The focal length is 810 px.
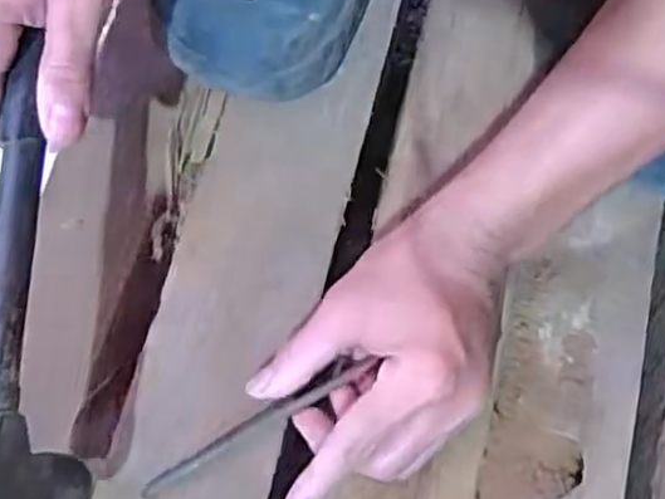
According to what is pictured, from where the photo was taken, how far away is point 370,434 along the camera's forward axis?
12.73 inches

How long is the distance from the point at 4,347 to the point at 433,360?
159mm

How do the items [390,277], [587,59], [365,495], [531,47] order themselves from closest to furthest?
[587,59]
[390,277]
[365,495]
[531,47]

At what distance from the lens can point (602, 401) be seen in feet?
1.28

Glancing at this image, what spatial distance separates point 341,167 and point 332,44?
0.205 ft

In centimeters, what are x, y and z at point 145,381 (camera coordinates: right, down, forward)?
(-8.7, 6.1, 38.3)

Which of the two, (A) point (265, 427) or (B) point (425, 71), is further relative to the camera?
(B) point (425, 71)

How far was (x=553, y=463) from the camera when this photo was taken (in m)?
0.39

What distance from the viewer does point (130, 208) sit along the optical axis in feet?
1.33

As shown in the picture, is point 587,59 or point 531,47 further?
point 531,47

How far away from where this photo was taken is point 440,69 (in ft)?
1.42

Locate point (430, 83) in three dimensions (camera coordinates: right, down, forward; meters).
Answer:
(0.053, -0.089, 0.430)

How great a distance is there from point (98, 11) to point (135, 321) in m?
0.15

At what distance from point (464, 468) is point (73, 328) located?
0.19 m

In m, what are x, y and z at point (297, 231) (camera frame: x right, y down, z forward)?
(-0.017, -0.009, 0.395)

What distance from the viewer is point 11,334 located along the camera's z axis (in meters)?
0.30

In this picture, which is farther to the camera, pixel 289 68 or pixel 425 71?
pixel 425 71

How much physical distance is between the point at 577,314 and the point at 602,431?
0.06m

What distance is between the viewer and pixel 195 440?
375 millimetres

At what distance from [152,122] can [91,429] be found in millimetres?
154

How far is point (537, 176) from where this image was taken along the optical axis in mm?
306

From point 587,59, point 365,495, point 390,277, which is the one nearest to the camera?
point 587,59

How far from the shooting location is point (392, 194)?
410mm
